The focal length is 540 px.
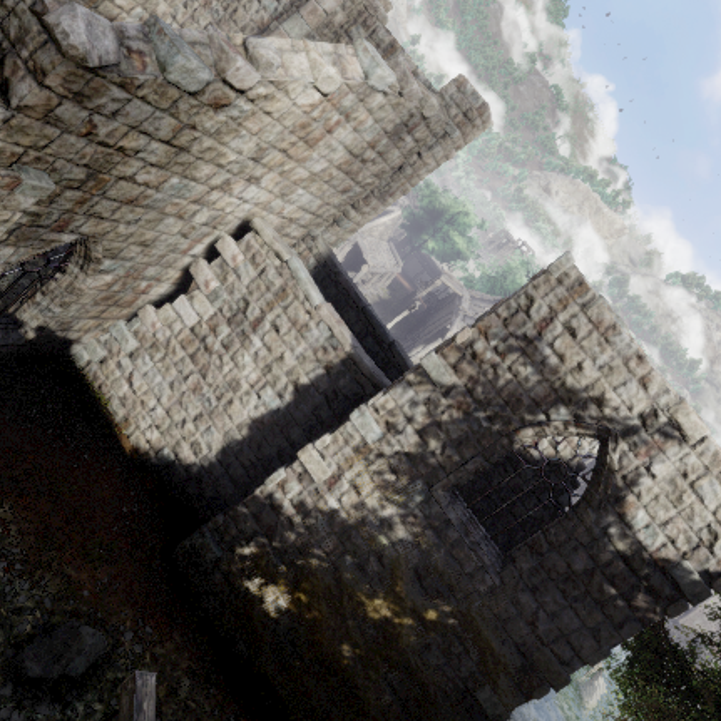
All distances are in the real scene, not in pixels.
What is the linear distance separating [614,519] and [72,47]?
10513 mm

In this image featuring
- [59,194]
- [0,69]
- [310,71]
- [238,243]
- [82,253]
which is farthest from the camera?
[238,243]

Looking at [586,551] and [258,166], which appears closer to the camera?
[586,551]

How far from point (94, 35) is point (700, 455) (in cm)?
1080

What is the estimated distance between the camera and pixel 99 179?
896 cm

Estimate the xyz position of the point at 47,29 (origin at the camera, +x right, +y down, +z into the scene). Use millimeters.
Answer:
(-3762, -4059, 6744)

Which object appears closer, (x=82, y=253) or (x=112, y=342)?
(x=82, y=253)

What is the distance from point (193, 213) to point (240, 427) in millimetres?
4778

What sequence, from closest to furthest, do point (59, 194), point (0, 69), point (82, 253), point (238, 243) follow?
1. point (0, 69)
2. point (59, 194)
3. point (82, 253)
4. point (238, 243)

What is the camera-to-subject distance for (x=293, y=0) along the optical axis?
15757 mm

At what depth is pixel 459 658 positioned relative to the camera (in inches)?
400

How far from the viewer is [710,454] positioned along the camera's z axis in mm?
8491

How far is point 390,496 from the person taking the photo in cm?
1034

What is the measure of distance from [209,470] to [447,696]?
6.78 meters

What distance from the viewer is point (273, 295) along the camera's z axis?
12.2 m

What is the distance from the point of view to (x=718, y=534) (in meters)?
8.56

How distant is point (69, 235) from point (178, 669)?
8.03 m

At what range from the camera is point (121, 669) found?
1003cm

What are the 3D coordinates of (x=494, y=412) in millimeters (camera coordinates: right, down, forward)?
(2465, 920, 9584)

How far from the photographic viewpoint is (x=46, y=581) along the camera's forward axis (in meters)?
10.1

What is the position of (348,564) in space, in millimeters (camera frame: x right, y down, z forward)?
(-144, 3845, 10687)

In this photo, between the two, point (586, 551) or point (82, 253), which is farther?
point (82, 253)

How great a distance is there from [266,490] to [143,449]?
403 centimetres
